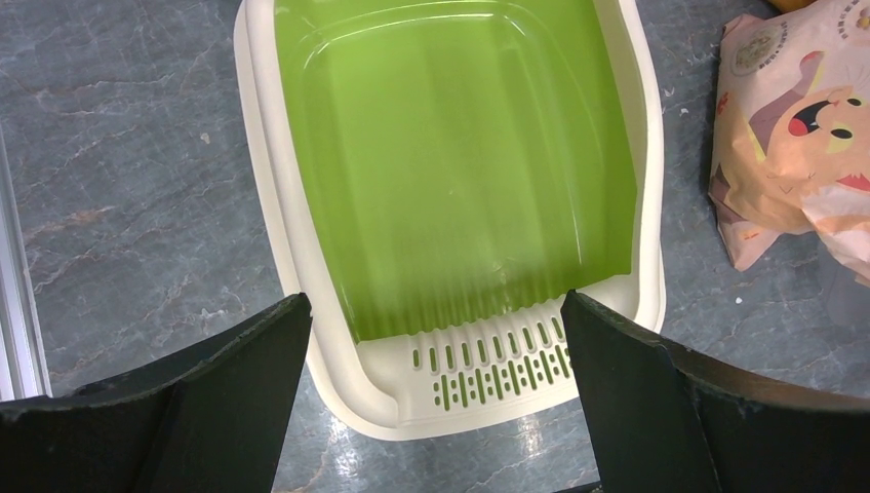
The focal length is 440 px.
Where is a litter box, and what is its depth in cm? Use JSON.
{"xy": [461, 180], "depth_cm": 40.7}
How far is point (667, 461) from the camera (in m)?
0.082
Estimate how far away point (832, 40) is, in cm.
34.9
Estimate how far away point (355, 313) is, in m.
0.389
